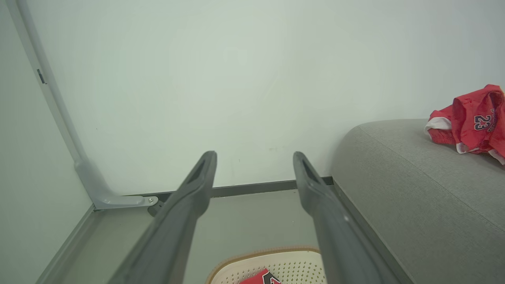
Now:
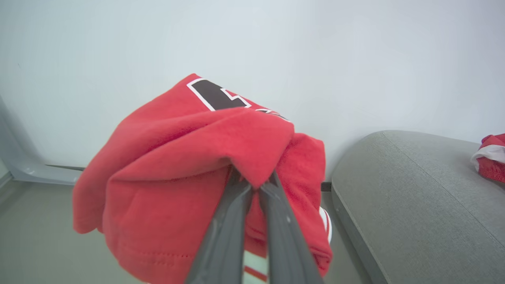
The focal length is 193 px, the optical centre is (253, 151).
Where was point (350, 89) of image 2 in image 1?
[325, 99]
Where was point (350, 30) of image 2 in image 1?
[311, 61]
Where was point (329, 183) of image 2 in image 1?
[330, 177]
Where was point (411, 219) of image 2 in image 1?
[384, 185]
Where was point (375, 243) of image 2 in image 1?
[367, 211]
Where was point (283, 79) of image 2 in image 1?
[272, 103]
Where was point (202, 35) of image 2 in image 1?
[212, 87]
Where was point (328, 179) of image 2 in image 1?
[329, 173]
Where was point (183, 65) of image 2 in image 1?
[203, 108]
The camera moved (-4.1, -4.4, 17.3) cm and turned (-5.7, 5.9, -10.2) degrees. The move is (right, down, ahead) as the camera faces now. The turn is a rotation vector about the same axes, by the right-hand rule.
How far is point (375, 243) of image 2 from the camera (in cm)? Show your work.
In image 1: (367, 211)
Lens distortion: small
Corrected for the turn = (367, 211) rotated by (5.7, -5.9, 10.2) degrees = (329, 204)
Disparity in x = 329 - 375 = -46 px
Pixels from centre = 329 - 253 = 76 px
Depth = (focal length * move right - pixels from centre * move ahead) / disparity = (193 * (-4.1) - 76 * 17.3) / (-46) = (-791.3 - 1314.8) / (-46) = -2106.1 / (-46) = 45.8 cm
